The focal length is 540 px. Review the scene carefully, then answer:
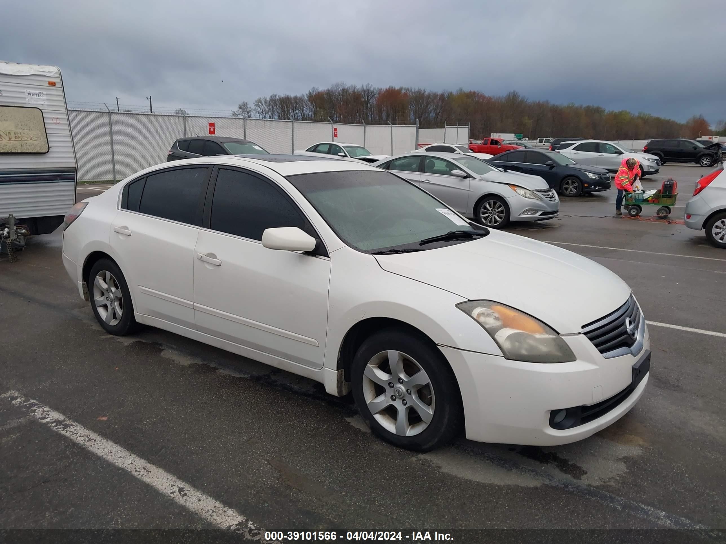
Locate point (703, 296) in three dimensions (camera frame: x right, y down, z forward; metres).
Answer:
(4.14, 0.29, 6.51)

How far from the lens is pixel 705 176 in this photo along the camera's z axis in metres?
10.2

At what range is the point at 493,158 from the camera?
20.1 m

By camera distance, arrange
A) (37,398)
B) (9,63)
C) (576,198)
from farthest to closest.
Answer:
(576,198) → (9,63) → (37,398)

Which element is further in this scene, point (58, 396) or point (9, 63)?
point (9, 63)

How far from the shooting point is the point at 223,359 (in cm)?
449

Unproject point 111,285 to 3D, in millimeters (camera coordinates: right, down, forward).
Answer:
(-2264, 123, 4820)

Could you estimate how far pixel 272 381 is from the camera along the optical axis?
4.07 metres

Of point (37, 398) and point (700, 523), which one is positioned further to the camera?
point (37, 398)

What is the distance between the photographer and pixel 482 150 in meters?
39.2

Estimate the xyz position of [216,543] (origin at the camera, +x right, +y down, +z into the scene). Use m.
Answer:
(-0.66, 1.23, 2.41)

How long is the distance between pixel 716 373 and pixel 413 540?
3.16m

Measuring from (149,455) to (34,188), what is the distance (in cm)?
726

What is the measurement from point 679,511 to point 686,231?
10792 millimetres

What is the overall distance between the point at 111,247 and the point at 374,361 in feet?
9.24

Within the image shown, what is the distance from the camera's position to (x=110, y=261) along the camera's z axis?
4.75m

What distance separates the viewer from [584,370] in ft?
8.99

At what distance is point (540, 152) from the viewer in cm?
1844

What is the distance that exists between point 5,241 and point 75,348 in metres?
4.70

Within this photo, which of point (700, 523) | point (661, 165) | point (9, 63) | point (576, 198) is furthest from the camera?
point (661, 165)

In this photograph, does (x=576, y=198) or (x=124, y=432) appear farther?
(x=576, y=198)

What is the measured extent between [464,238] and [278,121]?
24.7 meters

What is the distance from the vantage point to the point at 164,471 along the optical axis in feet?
9.62
